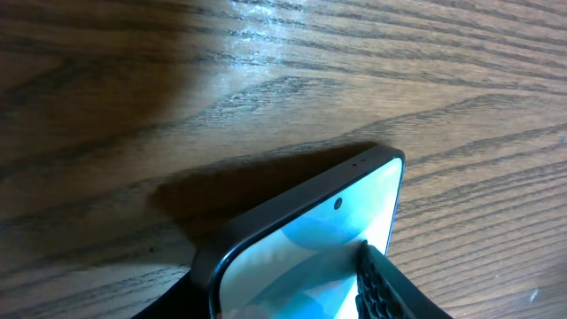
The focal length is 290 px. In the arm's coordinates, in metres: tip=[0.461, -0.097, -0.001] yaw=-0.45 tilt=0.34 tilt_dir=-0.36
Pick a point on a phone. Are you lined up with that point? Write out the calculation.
Phone: pixel (272, 270)
Going straight down, the gripper lands at: (281, 262)
Offset right in the picture ≈ -0.008 m
Offset up in the picture ≈ 0.015 m (as if seen from straight overhead; perspective puts the point's pixel below the landing spot)
Picture right, in the arm's axes = (cos(yaw), sin(yaw)) = (cos(-0.45), sin(-0.45)) = (0.900, -0.435)
Picture up, in the arm's axes = (-sin(yaw), cos(yaw)) = (0.435, 0.900)
Move = offset right × picture right + offset up × picture up = -0.008 × (0.900, -0.435) + 0.015 × (0.435, 0.900) = (-0.001, 0.017) m
Goal = tip + move = (0.461, -0.097) + (-0.001, 0.017) = (0.460, -0.080) m
Distance to move = √((-0.001)² + 0.017²) = 0.017 m
Lined up (within 0.02 m)? 0.017 < 0.02, so yes
